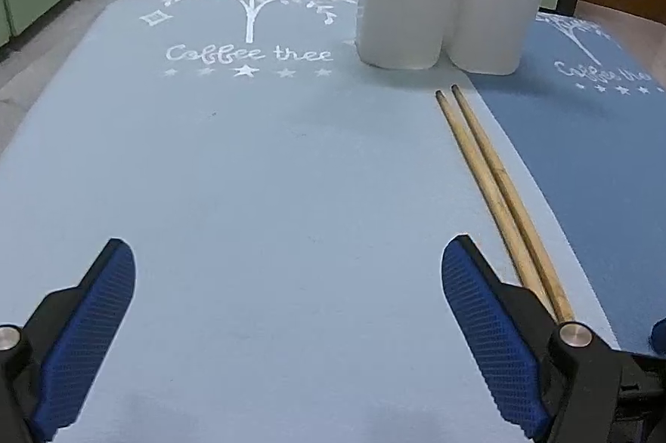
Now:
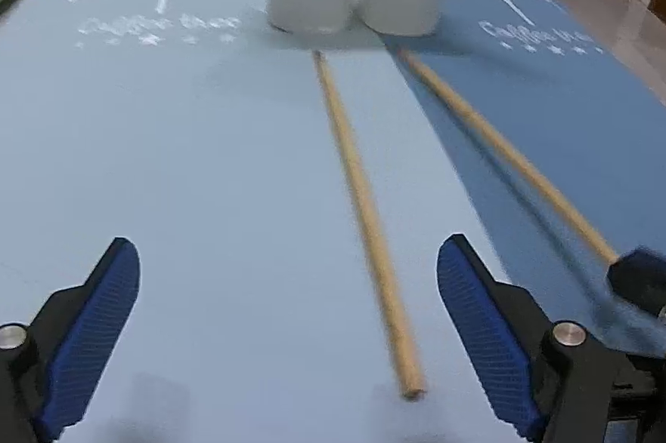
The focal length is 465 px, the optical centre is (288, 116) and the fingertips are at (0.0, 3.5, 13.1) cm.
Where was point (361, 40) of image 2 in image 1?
[451, 78]
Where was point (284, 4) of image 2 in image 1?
[377, 39]
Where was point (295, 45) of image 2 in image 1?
[388, 82]
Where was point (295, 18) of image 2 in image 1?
[388, 54]
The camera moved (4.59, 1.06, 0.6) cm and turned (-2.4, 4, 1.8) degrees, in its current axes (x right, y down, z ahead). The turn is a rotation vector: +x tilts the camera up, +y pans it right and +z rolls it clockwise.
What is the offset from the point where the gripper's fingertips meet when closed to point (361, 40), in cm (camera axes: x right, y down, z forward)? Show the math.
In image 1: (451, 78)
Lens distortion: too large to triangulate
Depth by eye ~ 35.3 cm
Right of the camera = (x - centre x) * depth / focal length = (361 - 288) * 35.3 / 465 = 5.5 cm
Down from the camera = (y - centre y) * depth / focal length = (40 - 116) * 35.3 / 465 = -5.8 cm
From the fingertips = (right, down, depth) - fingertips = (5.5, -5.8, 35.3) - (0.0, 3.5, 13.1) = (5.5, -9.3, 22.2) cm
Between the fingers? no
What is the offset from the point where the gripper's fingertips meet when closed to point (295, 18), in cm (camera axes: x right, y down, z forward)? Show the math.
In image 1: (388, 54)
Lens distortion: small
Without the rotation = (388, 54) rotated by (2.4, -4, -1.8) degrees = (353, 32)
Shift in x = 353 - 295 = 58 px
Pixels from centre = 353 - 288 = 65 px
Depth = (focal length * move right - pixels from centre * move ahead) / shift = (465 * 4.59 - 65 * 0.6) / 58 = (2134.35 - 39) / 58 = 2095.35 / 58 = 36.1 cm
Right of the camera = (x - centre x) * depth / focal length = (295 - 288) * 36.1 / 465 = 0.5 cm
Down from the camera = (y - centre y) * depth / focal length = (18 - 116) * 36.1 / 465 = -7.6 cm
From the fingertips = (right, down, depth) - fingertips = (0.5, -7.6, 36.1) - (0.0, 3.5, 13.1) = (0.5, -11.1, 23.0) cm
Between the fingers? no
